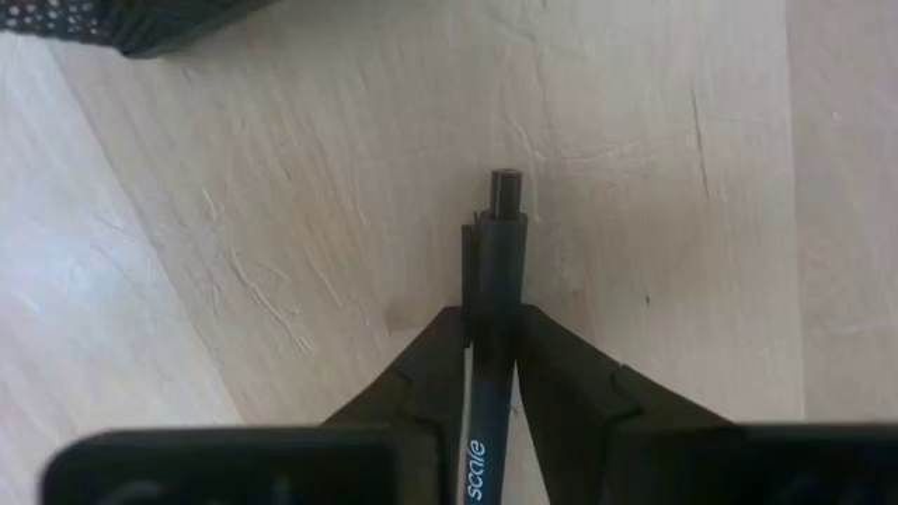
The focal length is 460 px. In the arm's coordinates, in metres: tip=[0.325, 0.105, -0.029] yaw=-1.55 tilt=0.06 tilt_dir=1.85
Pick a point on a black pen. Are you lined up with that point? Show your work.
Black pen: pixel (494, 265)
Going straight down, the gripper lands at: (492, 328)
Error right in the picture ≈ -0.001 m
Error up in the picture ≈ 0.024 m
Picture right, in the arm's axes = (cos(yaw), sin(yaw)) = (cos(-1.55), sin(-1.55)) = (0.021, -1.000)
Picture up, in the arm's axes = (-sin(yaw), cos(yaw)) = (1.000, 0.021)
Move = error right × picture right + error up × picture up = -0.001 × (0.021, -1.000) + 0.024 × (1.000, 0.021) = (0.024, 0.002) m
New position = tip + move = (0.325, 0.105) + (0.024, 0.002) = (0.349, 0.107) m
Distance to move = √(0.024² + 0.002²) = 0.024 m
Lined up (within 0.02 m)? 0.024 ≥ 0.02, so no
